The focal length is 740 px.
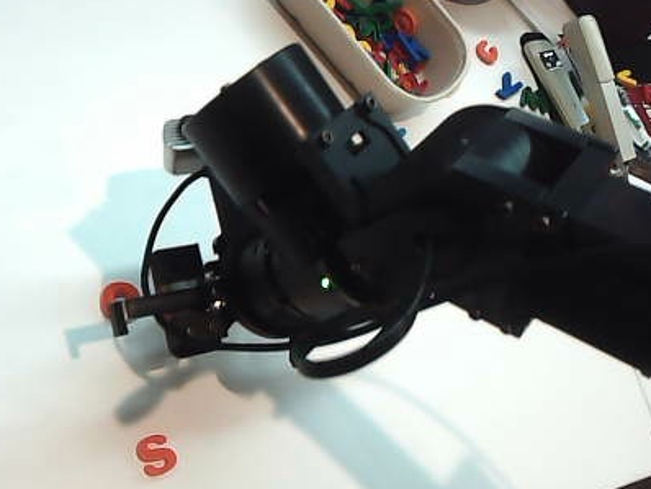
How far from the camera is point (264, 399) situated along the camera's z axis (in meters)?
0.484

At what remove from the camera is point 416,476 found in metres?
0.512

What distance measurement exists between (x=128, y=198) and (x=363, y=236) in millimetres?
271

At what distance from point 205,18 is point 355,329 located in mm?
355

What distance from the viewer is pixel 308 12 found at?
1.989 ft

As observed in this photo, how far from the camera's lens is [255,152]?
0.288 m

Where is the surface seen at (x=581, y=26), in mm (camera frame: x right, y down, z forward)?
(241, -204, 712)

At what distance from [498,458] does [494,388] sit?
0.054m

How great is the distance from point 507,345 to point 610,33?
431mm

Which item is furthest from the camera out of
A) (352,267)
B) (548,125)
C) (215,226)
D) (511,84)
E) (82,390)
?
(511,84)

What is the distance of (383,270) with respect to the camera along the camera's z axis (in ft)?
0.892

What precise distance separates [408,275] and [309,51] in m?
0.405

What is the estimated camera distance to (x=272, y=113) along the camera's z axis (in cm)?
28.4

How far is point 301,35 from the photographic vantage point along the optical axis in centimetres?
63.0

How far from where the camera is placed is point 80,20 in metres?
0.536

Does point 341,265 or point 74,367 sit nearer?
point 341,265

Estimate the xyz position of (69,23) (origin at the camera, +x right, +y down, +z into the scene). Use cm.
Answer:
(-17.8, -15.3, 53.0)

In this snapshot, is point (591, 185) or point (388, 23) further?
point (388, 23)

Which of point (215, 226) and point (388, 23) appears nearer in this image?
point (215, 226)

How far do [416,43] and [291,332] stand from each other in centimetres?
38.2

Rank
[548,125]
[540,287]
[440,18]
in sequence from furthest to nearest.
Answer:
[440,18]
[548,125]
[540,287]

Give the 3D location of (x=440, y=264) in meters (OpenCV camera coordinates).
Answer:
(0.039, 0.007, 0.252)

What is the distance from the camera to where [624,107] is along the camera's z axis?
78.3cm
